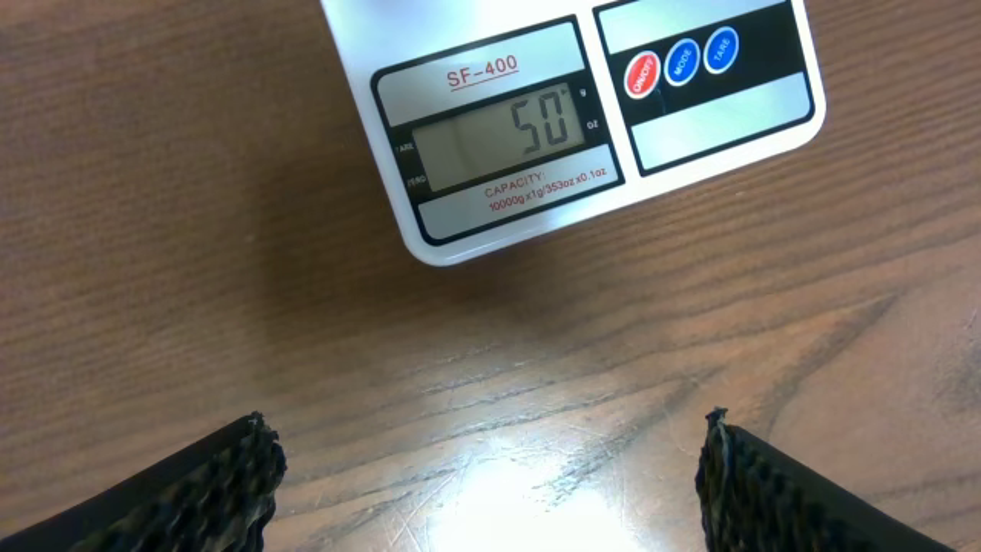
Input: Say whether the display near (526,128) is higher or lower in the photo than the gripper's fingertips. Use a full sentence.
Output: In the photo, the display near (526,128) appears higher than the gripper's fingertips.
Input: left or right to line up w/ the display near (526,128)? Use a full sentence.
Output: The side of the gripper that the display near (526,128) is on is the right.
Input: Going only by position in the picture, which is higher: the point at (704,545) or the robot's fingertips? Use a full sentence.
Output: The robot's fingertips are higher in the picture.
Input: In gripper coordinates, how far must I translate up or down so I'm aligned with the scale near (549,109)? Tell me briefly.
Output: You'd move 5.1cm up.
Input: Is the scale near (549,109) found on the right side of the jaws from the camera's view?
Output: Yes
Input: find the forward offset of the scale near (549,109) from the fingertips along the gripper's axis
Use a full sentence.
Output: Only counting the approach direction, the scale near (549,109) is forward of the fingertip plane by 9.1cm.
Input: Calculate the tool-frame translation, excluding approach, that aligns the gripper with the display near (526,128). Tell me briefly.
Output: The gripper should go 1.1cm right and 4.6cm up.
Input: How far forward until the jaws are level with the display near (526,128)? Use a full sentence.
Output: Depth-wise, along the approach, the display near (526,128) lies in front of the fingers by 8.8cm.
